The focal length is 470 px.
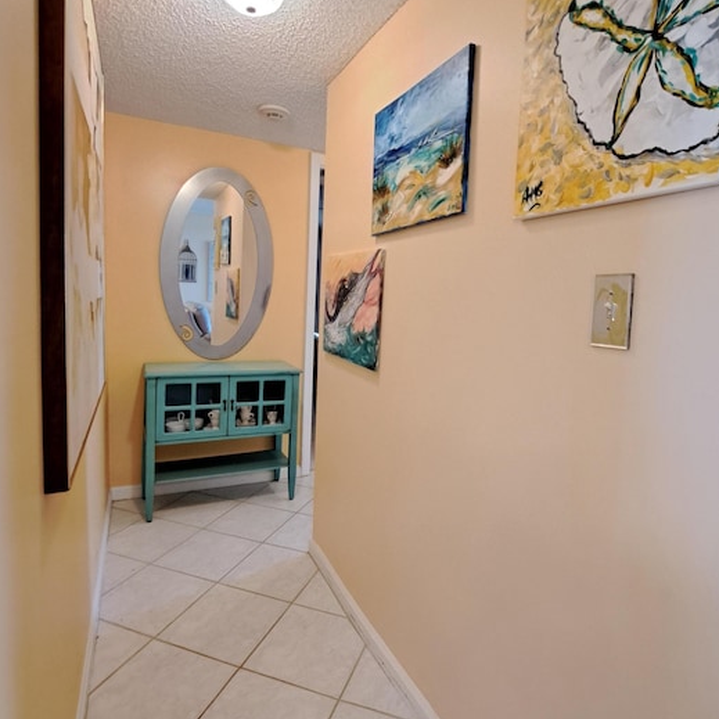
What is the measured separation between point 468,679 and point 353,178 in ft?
5.64

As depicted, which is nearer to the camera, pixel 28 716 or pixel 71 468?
pixel 28 716

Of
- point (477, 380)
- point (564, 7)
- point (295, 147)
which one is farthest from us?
point (295, 147)

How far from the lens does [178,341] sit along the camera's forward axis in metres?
2.95

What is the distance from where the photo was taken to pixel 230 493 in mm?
3088

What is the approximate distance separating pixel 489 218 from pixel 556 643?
98 cm

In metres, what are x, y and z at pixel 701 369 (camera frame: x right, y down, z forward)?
(0.54, 0.01, 0.72)

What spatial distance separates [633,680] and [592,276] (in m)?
0.74

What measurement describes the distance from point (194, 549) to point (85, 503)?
0.94 m

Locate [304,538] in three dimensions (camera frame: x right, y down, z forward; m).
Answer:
(-0.29, 0.94, 2.54)

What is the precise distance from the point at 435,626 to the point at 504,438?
666mm

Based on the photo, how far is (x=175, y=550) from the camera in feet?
7.86

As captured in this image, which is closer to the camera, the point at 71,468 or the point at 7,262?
the point at 7,262

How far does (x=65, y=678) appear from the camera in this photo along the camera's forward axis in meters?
1.17

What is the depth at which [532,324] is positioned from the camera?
3.39ft

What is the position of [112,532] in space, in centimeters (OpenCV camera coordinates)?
(-128, 90, 257)

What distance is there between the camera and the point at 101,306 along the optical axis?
180 centimetres

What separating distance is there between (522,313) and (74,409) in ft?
3.20

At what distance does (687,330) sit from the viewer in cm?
73

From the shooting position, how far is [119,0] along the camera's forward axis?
62.9 inches

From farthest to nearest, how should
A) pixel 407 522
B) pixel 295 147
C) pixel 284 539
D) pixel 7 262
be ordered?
pixel 295 147 → pixel 284 539 → pixel 407 522 → pixel 7 262

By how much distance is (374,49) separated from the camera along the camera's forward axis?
5.58 ft

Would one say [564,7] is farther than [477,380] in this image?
No
